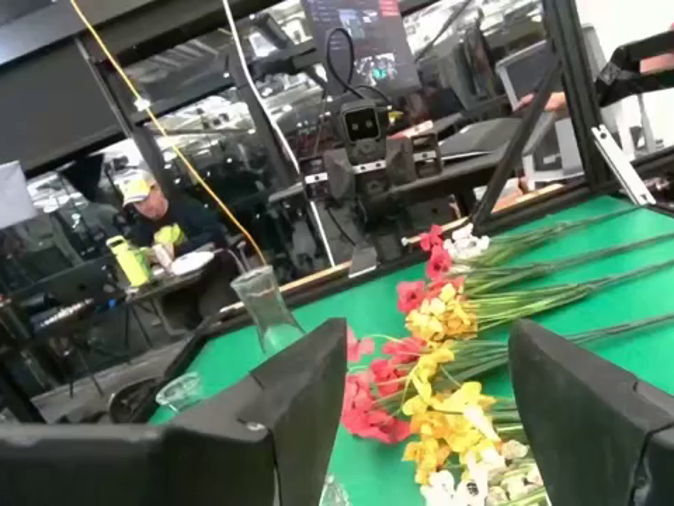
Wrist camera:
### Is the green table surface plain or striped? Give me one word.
Plain

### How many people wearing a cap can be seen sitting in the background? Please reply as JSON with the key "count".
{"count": 1}

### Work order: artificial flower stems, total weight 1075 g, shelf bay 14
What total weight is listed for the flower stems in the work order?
1075 g

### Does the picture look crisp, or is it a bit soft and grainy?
A bit soft and grainy

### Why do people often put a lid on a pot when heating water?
A lid traps heat, so the water boils faster and uses less energy.

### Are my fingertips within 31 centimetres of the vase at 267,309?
no

